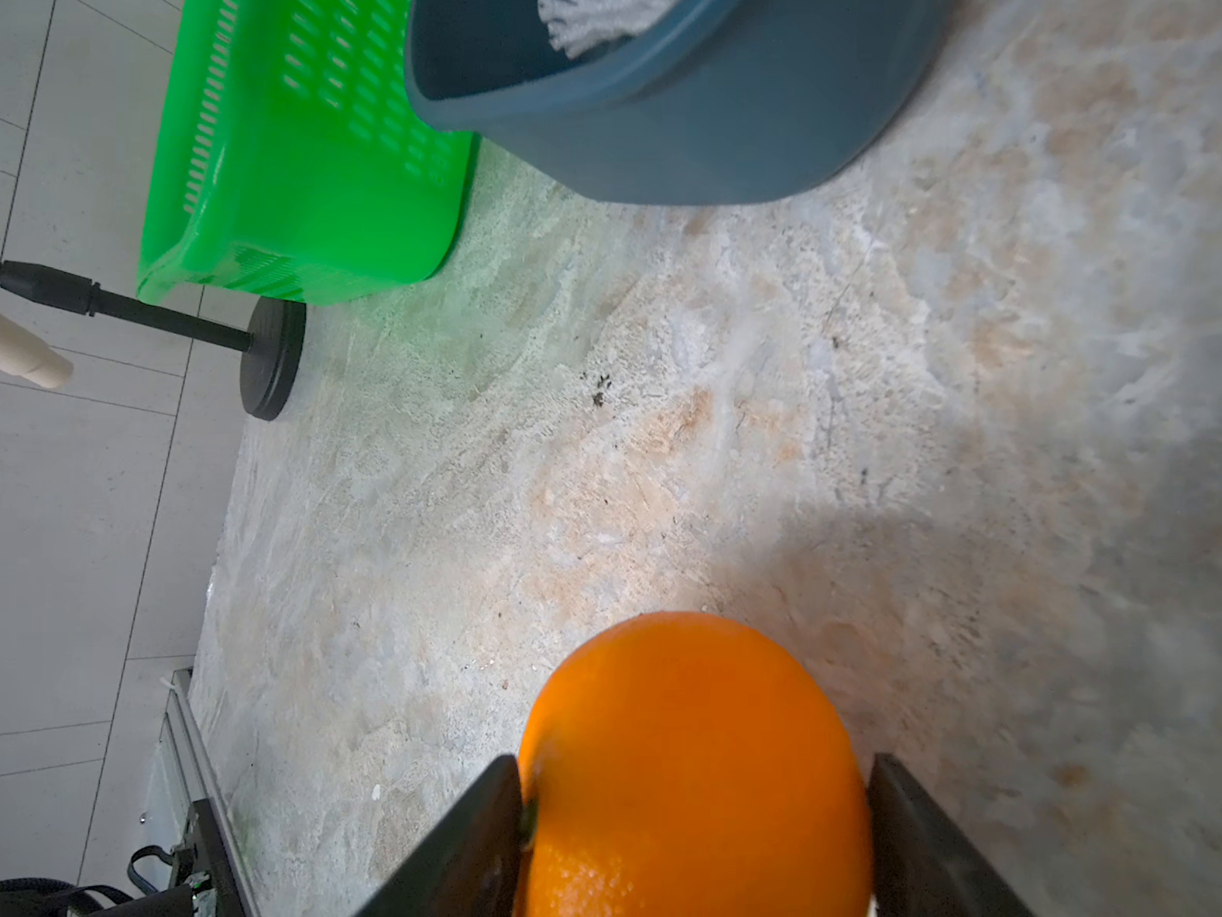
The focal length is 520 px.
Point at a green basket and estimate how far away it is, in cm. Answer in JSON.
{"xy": [305, 195], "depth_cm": 22.1}
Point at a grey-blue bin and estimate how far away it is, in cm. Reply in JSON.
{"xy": [734, 105], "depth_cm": 10.9}
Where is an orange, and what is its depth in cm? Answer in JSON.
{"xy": [688, 760], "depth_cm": 7.5}
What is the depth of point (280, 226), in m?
0.224
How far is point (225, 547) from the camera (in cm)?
51.7
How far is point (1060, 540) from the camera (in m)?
0.100
